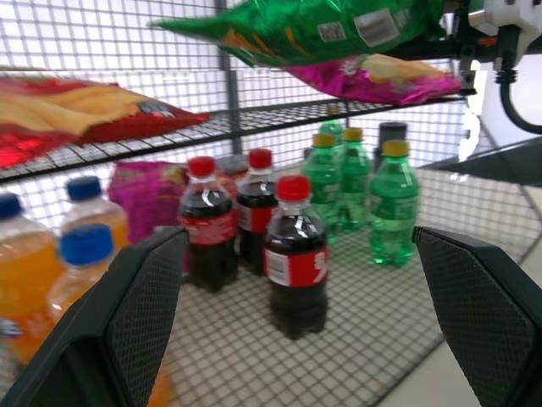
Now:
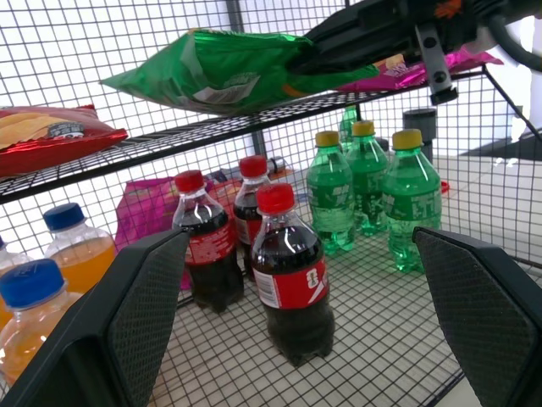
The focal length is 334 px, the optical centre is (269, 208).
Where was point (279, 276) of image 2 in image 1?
[293, 257]
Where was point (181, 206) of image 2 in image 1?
[192, 189]
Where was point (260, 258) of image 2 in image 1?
[274, 240]
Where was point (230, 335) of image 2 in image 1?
[228, 312]
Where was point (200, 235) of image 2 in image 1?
[207, 217]
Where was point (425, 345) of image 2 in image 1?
[403, 325]
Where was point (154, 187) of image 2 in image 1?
[147, 171]
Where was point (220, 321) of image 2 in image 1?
[217, 300]
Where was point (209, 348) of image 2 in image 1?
[209, 323]
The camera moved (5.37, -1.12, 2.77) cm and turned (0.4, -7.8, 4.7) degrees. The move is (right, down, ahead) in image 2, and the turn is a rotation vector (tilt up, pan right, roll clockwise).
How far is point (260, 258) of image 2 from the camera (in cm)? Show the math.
In image 1: (274, 240)
Lens distortion: small
With the camera's turn undone = (274, 240) rotated by (-0.4, 7.8, -4.7) degrees = (323, 240)
Disparity in x = 323 − 260 = 63 px
Pixels from centre = 323 − 269 = 54 px
Depth = (focal length × move right − pixels from centre × move ahead) ÷ disparity = (334 × 5.37 − 54 × 2.77) ÷ 63 = (1793.58 − 149.58) ÷ 63 = 1644 ÷ 63 = 26.1 cm
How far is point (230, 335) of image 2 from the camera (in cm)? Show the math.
In image 1: (228, 312)
Lens distortion: small
With the camera's turn undone = (228, 312) rotated by (-0.4, 7.8, -4.7) degrees = (282, 315)
Disparity in x = 282 − 230 = 52 px
Pixels from centre = 282 − 269 = 13 px
Depth = (focal length × move right − pixels from centre × move ahead) ÷ disparity = (334 × 5.37 − 13 × 2.77) ÷ 52 = (1793.58 − 36.01) ÷ 52 = 1757.57 ÷ 52 = 33.8 cm
